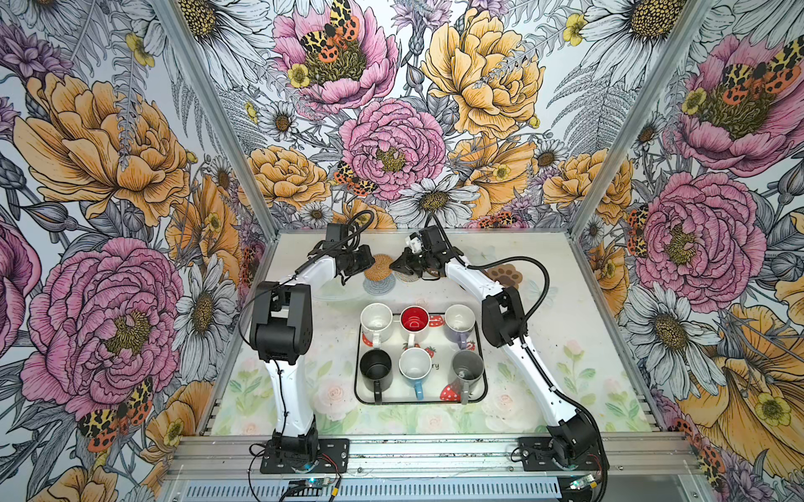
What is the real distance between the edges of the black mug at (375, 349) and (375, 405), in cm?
13.3
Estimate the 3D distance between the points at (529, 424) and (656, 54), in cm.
101.1
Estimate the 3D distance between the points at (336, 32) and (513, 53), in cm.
45.4
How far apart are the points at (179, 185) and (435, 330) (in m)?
0.779
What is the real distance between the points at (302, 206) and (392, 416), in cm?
80.8
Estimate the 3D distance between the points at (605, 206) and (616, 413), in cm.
66.9
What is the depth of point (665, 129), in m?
0.851
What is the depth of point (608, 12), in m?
0.766
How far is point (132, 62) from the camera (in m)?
0.654
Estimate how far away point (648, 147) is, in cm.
91.1
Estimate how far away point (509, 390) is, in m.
0.858
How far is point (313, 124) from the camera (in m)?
0.965
